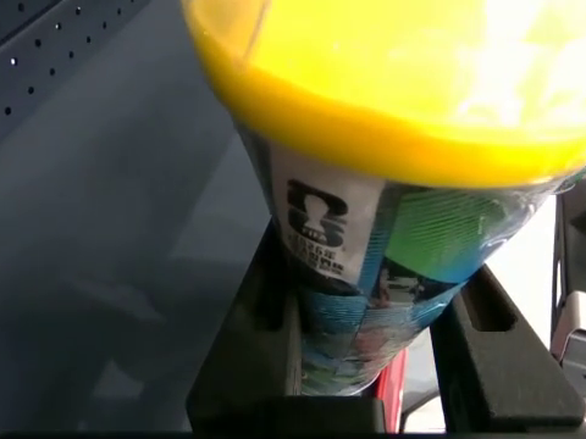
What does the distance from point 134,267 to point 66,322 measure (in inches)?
1.78

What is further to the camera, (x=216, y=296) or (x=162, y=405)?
(x=216, y=296)

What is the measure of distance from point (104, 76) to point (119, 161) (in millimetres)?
104

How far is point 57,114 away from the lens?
33.1 centimetres

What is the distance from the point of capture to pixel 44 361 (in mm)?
223

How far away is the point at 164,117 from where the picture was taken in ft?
1.09

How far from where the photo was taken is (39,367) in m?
0.22

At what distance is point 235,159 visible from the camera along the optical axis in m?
0.31

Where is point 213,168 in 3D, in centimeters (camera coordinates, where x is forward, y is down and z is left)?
(30.4, -3.7, 5.8)

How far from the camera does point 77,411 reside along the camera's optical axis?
21.0 cm

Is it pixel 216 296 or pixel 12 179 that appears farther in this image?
pixel 12 179

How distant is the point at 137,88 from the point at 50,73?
64 mm

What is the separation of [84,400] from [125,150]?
17.4 cm

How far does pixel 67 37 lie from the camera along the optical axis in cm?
35.0

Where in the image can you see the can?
(368, 270)

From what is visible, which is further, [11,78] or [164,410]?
[11,78]

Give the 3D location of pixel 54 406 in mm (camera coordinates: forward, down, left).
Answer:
(211, 93, 118)

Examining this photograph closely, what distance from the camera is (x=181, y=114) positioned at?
0.34 m
